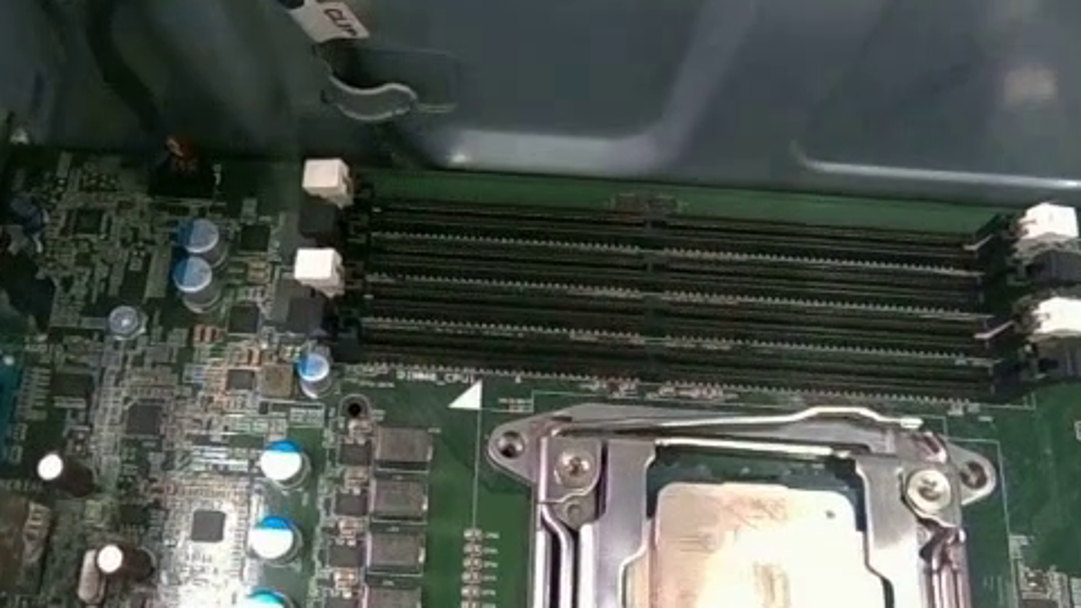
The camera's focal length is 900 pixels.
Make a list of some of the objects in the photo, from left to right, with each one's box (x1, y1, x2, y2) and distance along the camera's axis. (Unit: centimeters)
blue cylindrical capacitor: [171, 257, 221, 313], 18.2 cm
blue cylindrical capacitor: [178, 218, 225, 266], 18.5 cm
blue cylindrical capacitor: [248, 516, 302, 563], 16.7 cm
blue cylindrical capacitor: [259, 439, 309, 489], 17.1 cm
blue cylindrical capacitor: [295, 347, 336, 399], 17.7 cm
black memory slot: [347, 322, 991, 399], 18.5 cm
black memory slot: [360, 281, 986, 356], 18.8 cm
black memory slot: [365, 234, 980, 311], 18.8 cm
black memory slot: [369, 200, 980, 270], 19.4 cm

